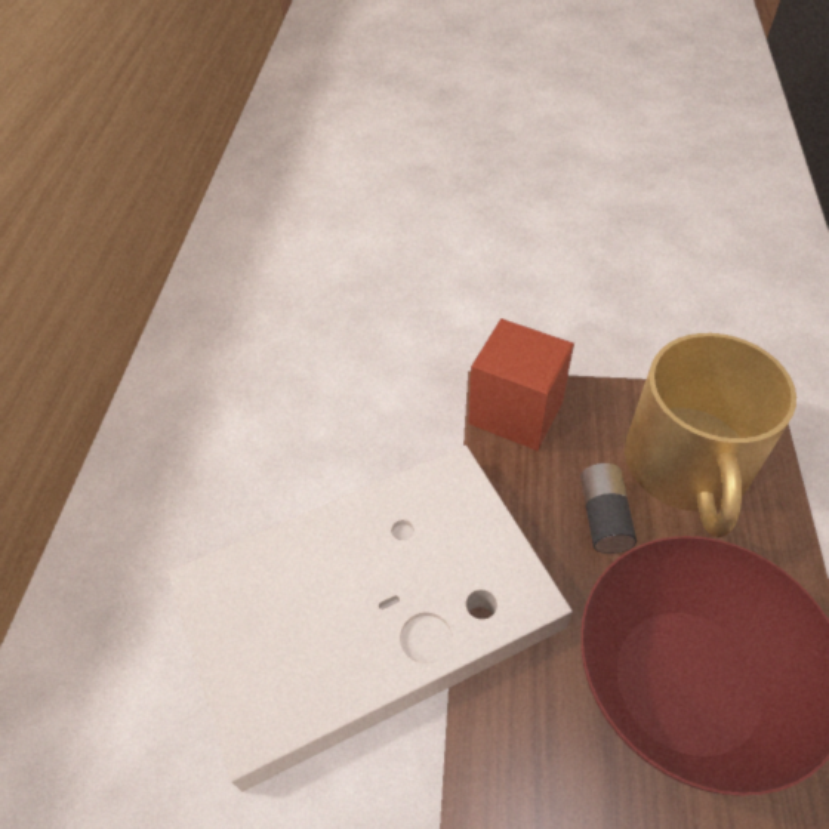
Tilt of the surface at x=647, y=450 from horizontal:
90 deg
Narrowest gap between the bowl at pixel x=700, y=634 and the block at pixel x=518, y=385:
10.4 centimeters
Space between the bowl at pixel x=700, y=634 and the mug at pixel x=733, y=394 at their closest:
1.1 centimeters
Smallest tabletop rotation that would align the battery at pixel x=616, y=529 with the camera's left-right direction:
88 deg
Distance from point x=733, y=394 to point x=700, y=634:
16.0 centimeters
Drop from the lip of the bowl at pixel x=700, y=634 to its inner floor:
4.5 centimeters
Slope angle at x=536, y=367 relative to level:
0 deg
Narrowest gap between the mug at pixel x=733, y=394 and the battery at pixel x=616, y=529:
1.3 centimeters
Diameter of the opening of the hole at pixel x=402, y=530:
1.4 centimeters
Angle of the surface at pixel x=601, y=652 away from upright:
36 deg
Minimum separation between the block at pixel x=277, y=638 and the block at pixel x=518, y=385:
3.2 centimeters
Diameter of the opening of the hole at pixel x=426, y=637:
2.9 centimeters
